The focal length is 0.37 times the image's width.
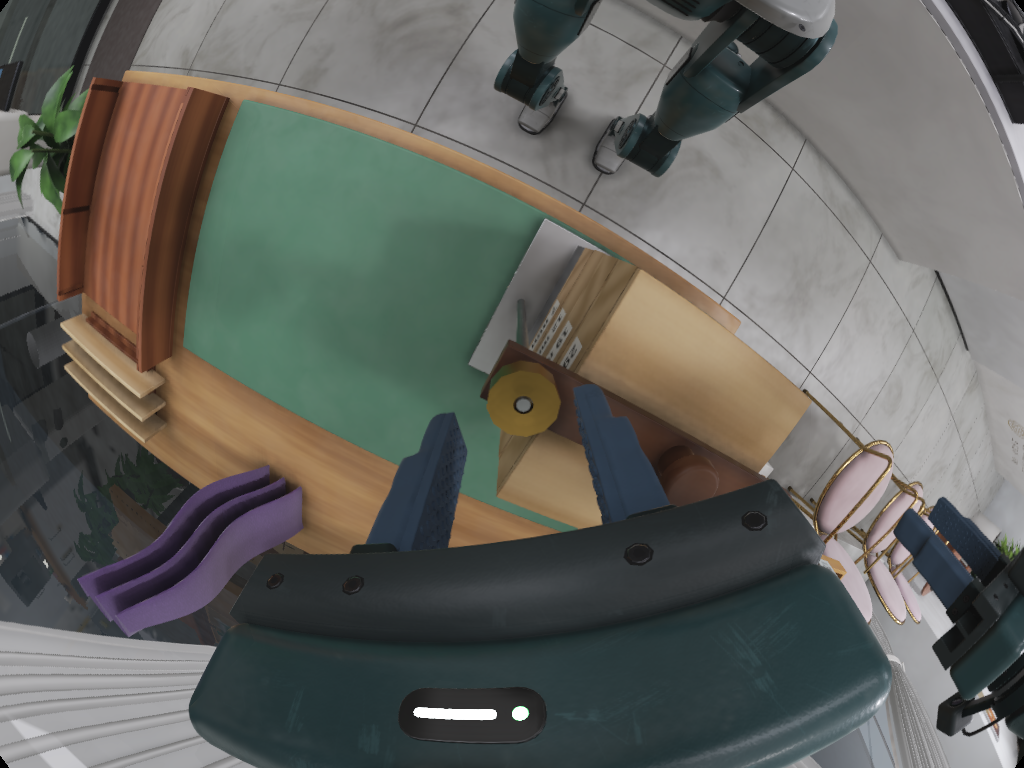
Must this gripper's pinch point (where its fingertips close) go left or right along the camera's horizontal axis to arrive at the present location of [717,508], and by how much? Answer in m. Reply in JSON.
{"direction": "right", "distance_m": 0.033}

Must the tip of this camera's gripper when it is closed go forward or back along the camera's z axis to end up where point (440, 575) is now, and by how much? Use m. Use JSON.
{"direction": "back", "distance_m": 0.093}

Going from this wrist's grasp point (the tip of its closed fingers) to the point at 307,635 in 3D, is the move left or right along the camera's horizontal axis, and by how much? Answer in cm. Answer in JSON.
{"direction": "left", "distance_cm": 3.8}

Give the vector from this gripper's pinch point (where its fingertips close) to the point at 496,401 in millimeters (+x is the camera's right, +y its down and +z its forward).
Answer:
(-9, -7, 11)

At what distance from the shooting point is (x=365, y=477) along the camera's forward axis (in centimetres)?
47.9

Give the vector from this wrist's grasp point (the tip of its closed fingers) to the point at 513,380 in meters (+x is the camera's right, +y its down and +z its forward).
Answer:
(-0.002, -0.016, 0.007)

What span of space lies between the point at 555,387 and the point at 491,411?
30 mm

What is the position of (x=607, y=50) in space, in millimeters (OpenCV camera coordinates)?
(307, -1074, 869)

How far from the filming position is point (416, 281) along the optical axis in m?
0.36

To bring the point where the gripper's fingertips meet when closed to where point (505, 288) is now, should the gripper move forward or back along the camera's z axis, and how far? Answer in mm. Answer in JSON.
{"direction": "forward", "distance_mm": 215}

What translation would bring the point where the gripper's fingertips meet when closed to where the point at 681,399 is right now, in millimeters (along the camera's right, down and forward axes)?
(89, -6, 40)

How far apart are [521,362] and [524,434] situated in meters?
0.03

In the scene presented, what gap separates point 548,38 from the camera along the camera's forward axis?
393 millimetres

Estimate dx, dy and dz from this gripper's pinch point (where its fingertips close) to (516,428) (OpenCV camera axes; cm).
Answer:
(0.0, 0.5, 1.6)

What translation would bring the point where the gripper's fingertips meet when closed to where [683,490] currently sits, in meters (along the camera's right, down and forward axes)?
(0.083, 0.038, 0.019)

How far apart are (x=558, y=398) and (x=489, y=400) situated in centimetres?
2.9

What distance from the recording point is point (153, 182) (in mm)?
300

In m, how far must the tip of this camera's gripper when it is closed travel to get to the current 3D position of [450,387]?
0.27

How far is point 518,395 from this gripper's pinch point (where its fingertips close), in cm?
1.4

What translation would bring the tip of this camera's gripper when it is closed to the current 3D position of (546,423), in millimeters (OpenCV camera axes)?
(13, 3, 15)
